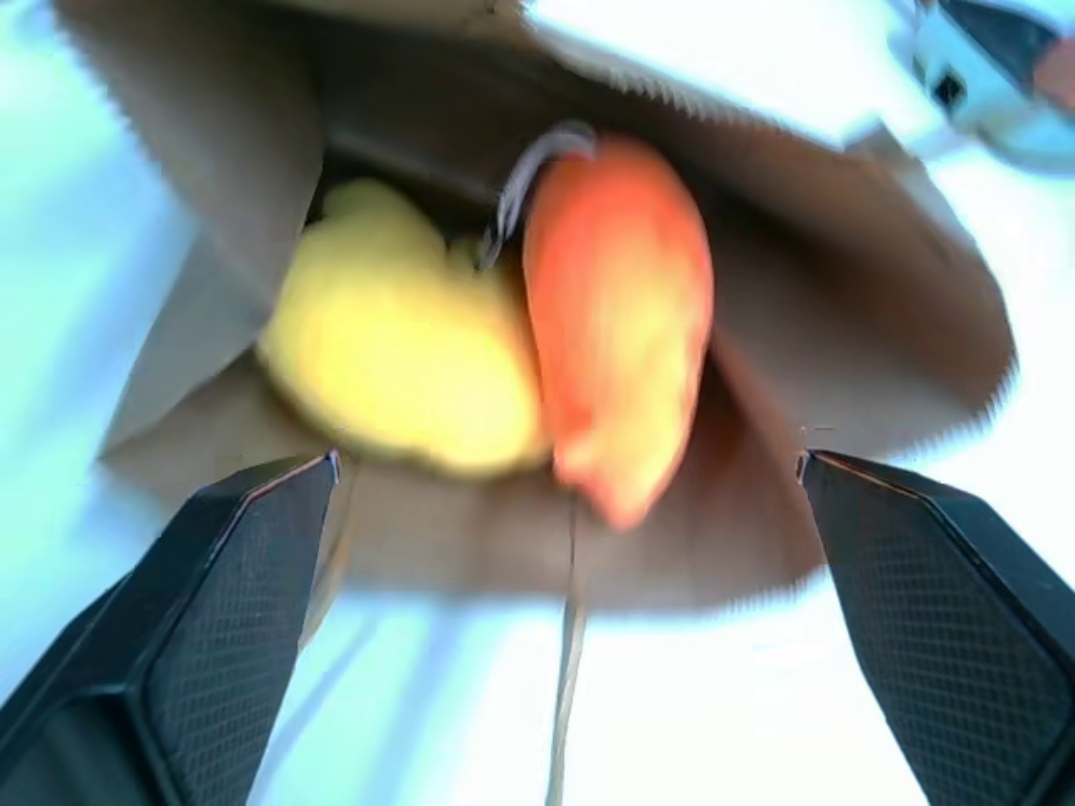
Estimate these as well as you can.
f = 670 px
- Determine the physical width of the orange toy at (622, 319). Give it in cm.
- ~4.4 centimetres.
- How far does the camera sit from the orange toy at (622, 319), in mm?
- ~158 millimetres.
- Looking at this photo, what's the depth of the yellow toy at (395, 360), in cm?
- ~16.5 centimetres.
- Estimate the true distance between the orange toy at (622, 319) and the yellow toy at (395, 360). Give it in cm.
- ~5.7 centimetres.
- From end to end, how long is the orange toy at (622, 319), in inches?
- ~3.9 inches.
